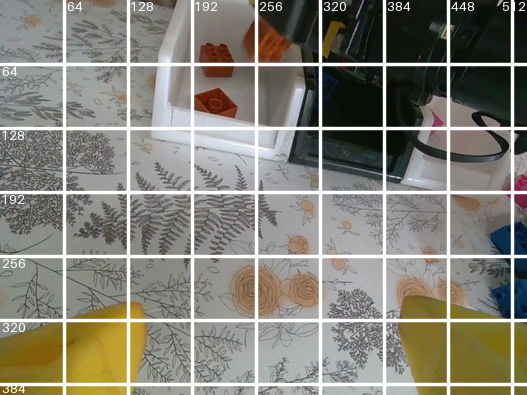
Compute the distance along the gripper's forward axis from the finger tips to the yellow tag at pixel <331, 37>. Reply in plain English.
Along the tool axis, the yellow tag at pixel <331, 37> sits beyond the tool tip by 0.154 m.

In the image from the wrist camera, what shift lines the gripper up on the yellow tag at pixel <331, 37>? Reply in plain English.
The planar move that aligns the end effector with the yellow tag at pixel <331, 37> is 0.038 m to the right and 0.075 m up.

